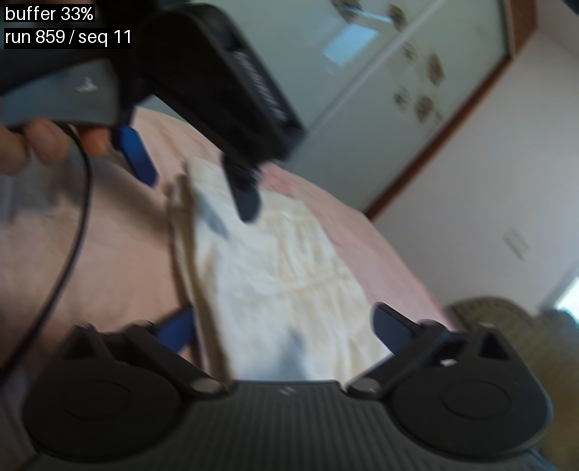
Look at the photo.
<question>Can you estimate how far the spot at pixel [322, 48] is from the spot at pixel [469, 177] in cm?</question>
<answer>125.4 cm</answer>
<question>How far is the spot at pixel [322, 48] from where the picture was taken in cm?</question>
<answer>75.6 cm</answer>
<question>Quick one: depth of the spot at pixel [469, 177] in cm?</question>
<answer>143.7 cm</answer>
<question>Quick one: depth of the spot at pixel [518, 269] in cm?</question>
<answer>119.6 cm</answer>
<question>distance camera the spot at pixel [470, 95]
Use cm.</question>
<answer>134.2 cm</answer>
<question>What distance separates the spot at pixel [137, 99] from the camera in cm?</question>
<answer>11.4 cm</answer>
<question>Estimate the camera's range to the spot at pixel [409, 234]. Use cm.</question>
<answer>165.8 cm</answer>
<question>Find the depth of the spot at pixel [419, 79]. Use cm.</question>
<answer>106.3 cm</answer>
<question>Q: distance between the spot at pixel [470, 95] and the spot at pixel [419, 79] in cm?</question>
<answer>66.7 cm</answer>
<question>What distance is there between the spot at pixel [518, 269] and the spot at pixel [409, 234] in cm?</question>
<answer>76.5 cm</answer>
